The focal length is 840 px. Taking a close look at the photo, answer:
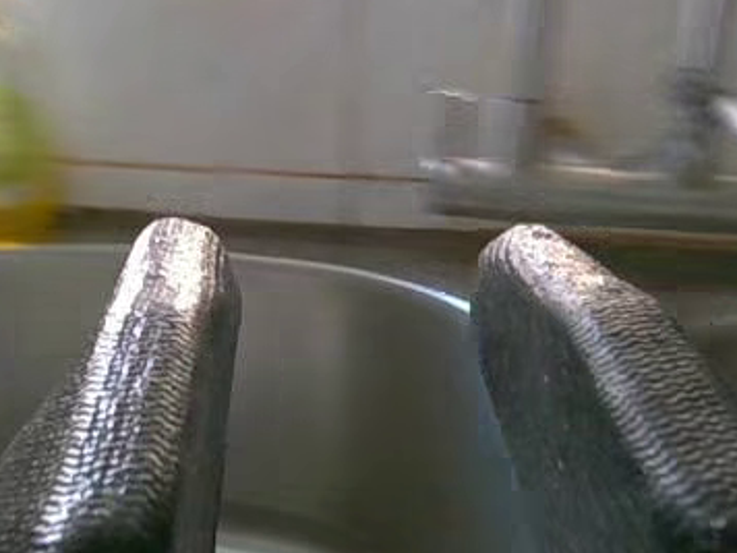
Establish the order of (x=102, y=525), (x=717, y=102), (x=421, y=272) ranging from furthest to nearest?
(x=421, y=272) → (x=717, y=102) → (x=102, y=525)

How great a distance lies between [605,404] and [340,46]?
450 mm

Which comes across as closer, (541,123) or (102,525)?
(102,525)

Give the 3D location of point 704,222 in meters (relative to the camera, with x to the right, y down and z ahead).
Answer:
(0.163, -0.028, 0.426)

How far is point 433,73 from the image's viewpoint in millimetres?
500

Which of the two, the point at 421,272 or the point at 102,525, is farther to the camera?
the point at 421,272

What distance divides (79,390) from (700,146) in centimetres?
39.6

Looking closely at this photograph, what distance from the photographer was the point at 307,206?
53.1 centimetres

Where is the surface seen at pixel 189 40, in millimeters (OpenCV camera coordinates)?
(-109, -144, 492)

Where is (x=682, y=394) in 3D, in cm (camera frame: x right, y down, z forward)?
(2.4, 0.9, 6.9)

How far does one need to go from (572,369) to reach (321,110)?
0.448 metres

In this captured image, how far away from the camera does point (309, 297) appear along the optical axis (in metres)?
0.477

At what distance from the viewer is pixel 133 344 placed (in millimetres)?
69

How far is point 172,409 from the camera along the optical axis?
0.065m

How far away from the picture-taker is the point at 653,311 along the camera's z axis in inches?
3.08

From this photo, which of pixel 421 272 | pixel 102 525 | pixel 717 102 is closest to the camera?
pixel 102 525

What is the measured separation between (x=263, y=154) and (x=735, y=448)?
1.545ft

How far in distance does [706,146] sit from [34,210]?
36.5cm

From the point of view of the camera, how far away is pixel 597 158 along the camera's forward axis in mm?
428

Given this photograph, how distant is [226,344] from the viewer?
8.1 centimetres

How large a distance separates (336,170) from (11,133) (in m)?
0.196

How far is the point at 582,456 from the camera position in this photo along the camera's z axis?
7.5cm
